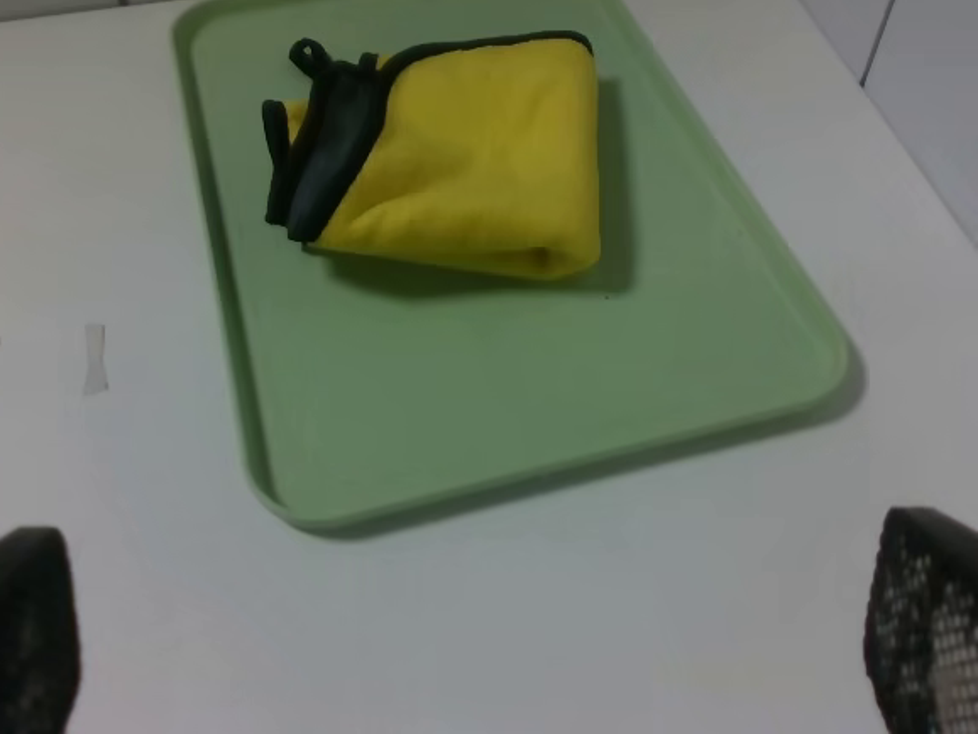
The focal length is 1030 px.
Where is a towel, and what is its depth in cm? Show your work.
Position in the image: (462, 158)
Opposite edges: (272, 158), (598, 154)
Span in the image = √((598 - 272)² + (158 - 154)²) = 326 px
True span ≈ 16.1 cm
Depth = focal length · true span / span in the image = 1030 · 16.1 / 326 = 50.9 cm
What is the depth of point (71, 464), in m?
0.438
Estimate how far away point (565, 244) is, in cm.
47.2
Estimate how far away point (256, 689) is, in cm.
37.8
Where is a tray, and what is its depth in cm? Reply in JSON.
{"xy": [538, 398], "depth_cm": 45.9}
